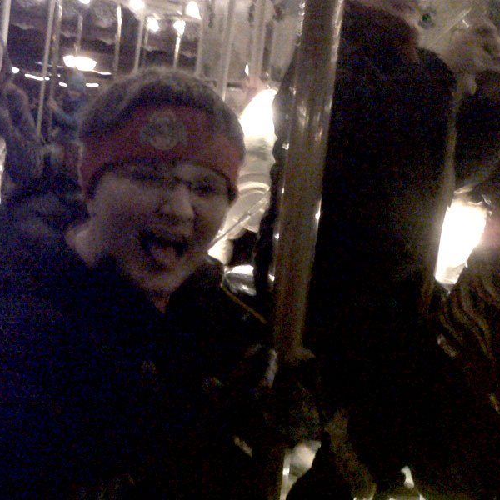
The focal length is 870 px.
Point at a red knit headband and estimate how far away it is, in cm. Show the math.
Location: (162, 142)
Edge pixels: (86, 146), (229, 141)
Size in pixels = √((229 − 86)² + (146 − 141)²) = 143 px
Physical size ≈ 17.0 cm
Distance from the camera = focal length × physical size / size in pixels = 870 × 17.0 / 143 = 103.4 cm
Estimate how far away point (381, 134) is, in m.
1.24
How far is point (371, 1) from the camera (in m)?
1.21
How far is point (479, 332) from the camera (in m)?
1.21
